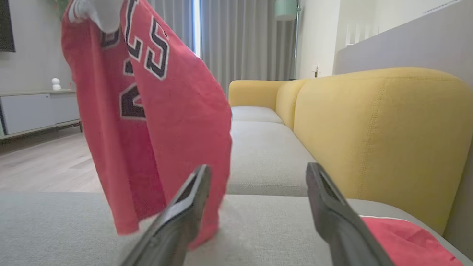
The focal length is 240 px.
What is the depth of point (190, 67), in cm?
27.3
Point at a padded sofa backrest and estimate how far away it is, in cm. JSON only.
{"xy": [384, 121], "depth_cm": 60.5}
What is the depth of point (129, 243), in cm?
33.9
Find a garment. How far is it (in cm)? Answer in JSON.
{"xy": [153, 106], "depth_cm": 25.7}
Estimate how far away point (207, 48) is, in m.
3.58
